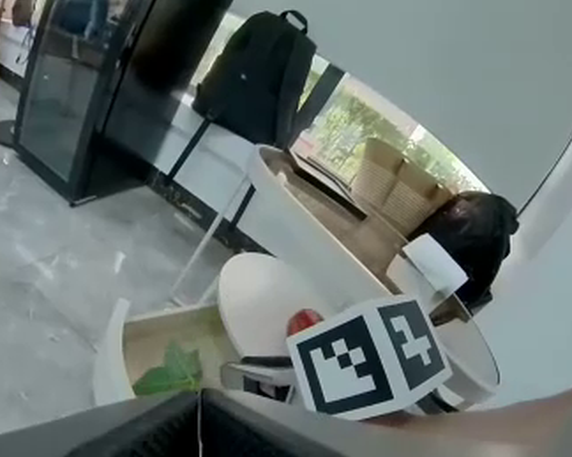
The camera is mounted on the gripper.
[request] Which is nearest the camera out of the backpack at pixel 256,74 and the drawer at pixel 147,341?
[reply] Should be the drawer.
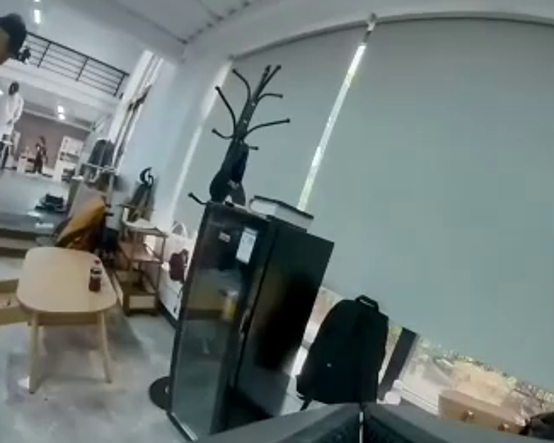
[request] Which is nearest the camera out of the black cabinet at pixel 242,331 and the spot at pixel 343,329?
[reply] Should be the black cabinet at pixel 242,331.
